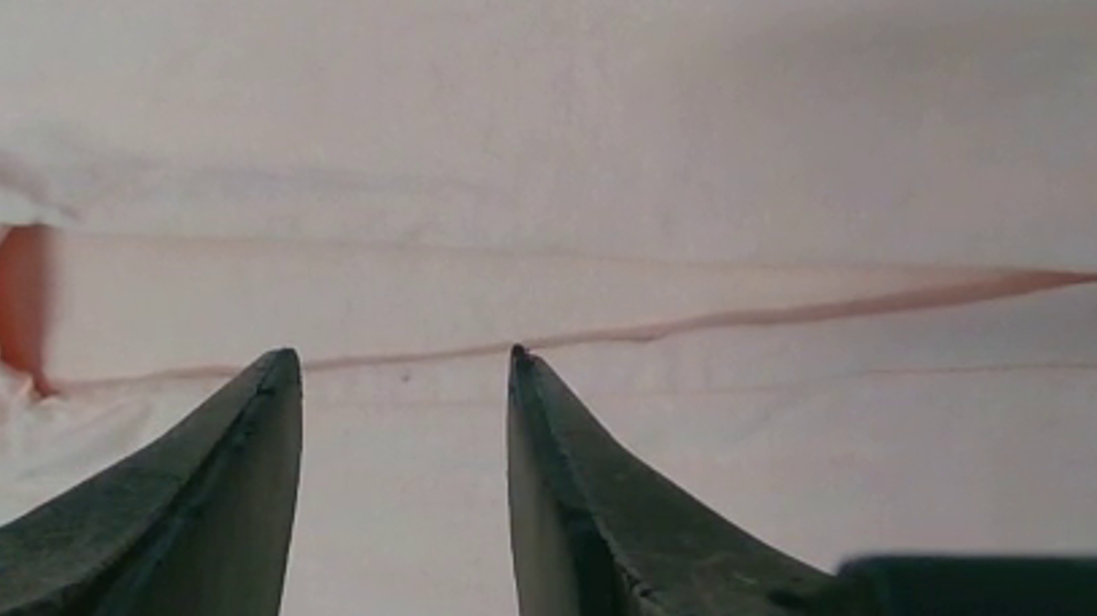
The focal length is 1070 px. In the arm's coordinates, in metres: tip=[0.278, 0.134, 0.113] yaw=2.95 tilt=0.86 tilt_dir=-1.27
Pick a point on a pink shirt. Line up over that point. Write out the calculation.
Pink shirt: at (633, 12)
Where the gripper would land: (637, 273)
Error right in the image: about -0.002 m
Error up in the image: about 0.057 m
Image right, in the arm's axes = (cos(yaw), sin(yaw)) = (cos(2.95), sin(2.95)) = (-0.982, 0.190)
Image up, in the arm's axes = (-sin(yaw), cos(yaw)) = (-0.190, -0.982)
Move = error right * image right + error up * image up = -0.002 * (-0.982, 0.190) + 0.057 * (-0.190, -0.982) = (-0.009, -0.056) m
Target = tip + move = (0.278, 0.134) + (-0.009, -0.056) = (0.269, 0.078) m
Length of the move = sqrt((-0.009)^2 + (-0.056)^2) = 0.057 m
Already lined up (within 0.02 m)? 0.057 >= 0.02, so no
